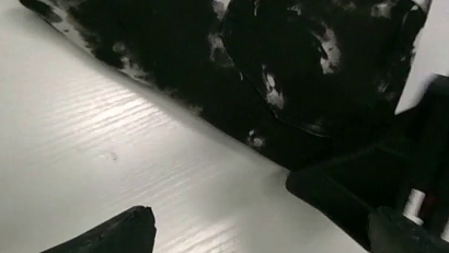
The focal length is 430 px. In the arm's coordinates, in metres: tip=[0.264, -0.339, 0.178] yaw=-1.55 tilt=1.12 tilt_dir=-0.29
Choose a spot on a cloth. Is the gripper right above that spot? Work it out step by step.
Cloth: pixel (273, 14)
Going straight down, the gripper lands at: (138, 222)
Gap right in the picture ≈ 0.083 m
Gap up in the picture ≈ 0.156 m
Picture right, in the arm's axes = (cos(yaw), sin(yaw)) = (cos(-1.55), sin(-1.55)) = (0.021, -1.000)
Picture up, in the arm's axes = (-sin(yaw), cos(yaw)) = (1.000, 0.021)
Move = gap right × picture right + gap up × picture up = 0.083 × (0.021, -1.000) + 0.156 × (1.000, 0.021) = (0.158, -0.080) m
New position = tip + move = (0.264, -0.339) + (0.158, -0.080) = (0.422, -0.419) m
Length of the move = √(0.158² + (-0.080)²) = 0.177 m
Lined up (within 0.02 m)? 0.177 ≥ 0.02, so no
